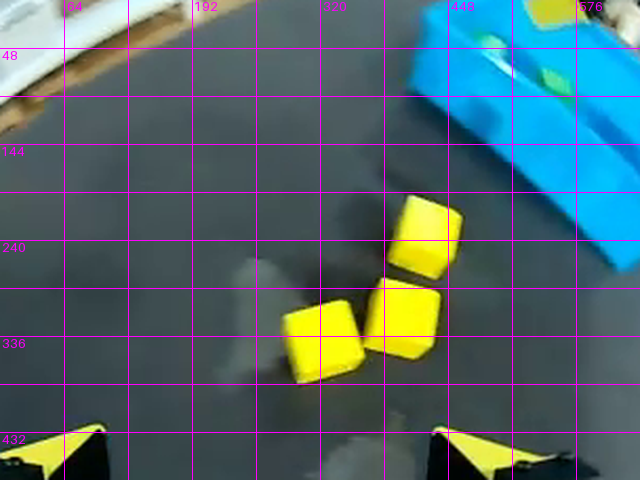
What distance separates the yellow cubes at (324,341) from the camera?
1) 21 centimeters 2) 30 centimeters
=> 1)
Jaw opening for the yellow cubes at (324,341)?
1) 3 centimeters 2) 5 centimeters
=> 1)
